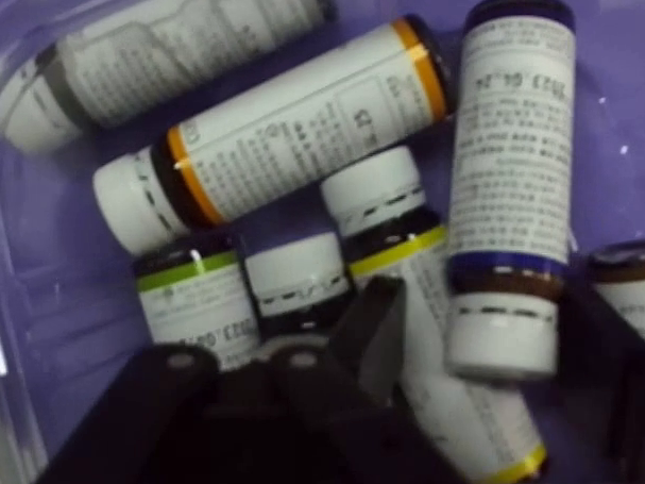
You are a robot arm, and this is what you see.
Question: Where in the image can you see the blue-banded bottle?
Answer: 511,176

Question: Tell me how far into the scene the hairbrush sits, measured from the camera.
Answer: I don't see any hairbrush in this image.

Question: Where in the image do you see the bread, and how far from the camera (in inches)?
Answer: I can't spot any bread.

